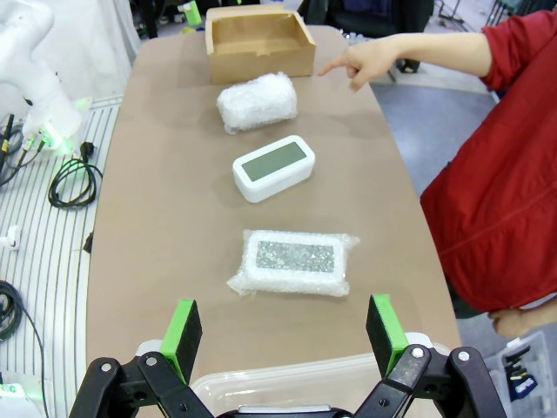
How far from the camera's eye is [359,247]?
20.02 inches

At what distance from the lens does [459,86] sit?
7.345ft

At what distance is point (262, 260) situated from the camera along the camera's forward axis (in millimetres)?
435

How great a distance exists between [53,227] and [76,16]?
137.6cm

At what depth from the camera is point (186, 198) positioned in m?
0.541

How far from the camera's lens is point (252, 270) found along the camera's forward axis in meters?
0.428

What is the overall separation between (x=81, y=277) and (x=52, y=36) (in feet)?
5.181

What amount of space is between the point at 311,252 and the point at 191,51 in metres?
0.655

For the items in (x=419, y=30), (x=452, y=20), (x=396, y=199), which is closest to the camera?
(x=396, y=199)

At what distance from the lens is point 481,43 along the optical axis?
1.445 ft

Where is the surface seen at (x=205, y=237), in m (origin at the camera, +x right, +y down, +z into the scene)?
(-0.119, 0.035, 0.506)

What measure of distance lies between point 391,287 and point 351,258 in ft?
0.267

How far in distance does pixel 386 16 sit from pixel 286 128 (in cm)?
195.0

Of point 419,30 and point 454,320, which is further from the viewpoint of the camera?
point 419,30

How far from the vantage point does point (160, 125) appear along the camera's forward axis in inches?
24.51

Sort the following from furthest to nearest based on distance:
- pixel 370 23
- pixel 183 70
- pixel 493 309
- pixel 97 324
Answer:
pixel 370 23
pixel 183 70
pixel 493 309
pixel 97 324

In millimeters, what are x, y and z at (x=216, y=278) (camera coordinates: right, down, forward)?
(-96, 95, 475)

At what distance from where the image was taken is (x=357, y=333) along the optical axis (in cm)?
44.2

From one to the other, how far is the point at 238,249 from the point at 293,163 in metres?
0.170

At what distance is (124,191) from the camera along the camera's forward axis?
1.786 feet

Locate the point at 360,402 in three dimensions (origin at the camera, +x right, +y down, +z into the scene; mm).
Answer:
(117, 268, 391)

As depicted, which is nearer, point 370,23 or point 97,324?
point 97,324

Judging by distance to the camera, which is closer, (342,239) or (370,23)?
(342,239)
